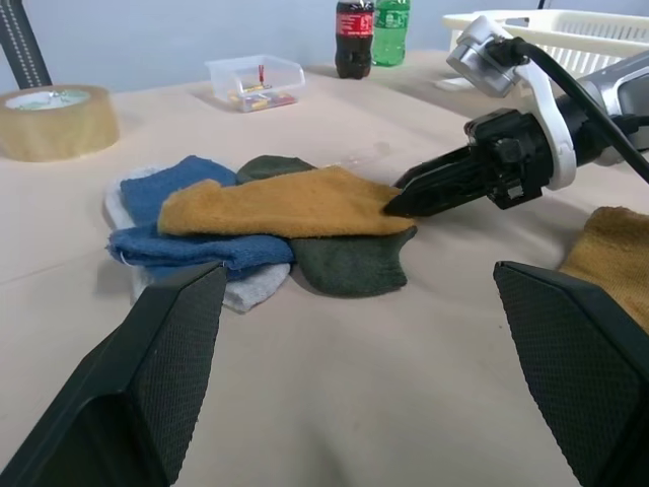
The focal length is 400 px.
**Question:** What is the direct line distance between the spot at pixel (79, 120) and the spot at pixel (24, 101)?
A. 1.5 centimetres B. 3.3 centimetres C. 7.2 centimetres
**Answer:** C

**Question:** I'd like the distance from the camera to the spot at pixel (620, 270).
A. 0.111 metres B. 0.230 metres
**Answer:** B

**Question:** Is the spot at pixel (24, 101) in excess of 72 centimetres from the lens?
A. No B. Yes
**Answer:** A

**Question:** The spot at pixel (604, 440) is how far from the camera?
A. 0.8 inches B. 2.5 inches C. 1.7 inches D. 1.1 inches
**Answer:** B

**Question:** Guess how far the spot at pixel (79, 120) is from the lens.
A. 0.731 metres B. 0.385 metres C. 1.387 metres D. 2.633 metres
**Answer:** B

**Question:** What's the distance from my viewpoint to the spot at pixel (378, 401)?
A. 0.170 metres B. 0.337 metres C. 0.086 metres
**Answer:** A

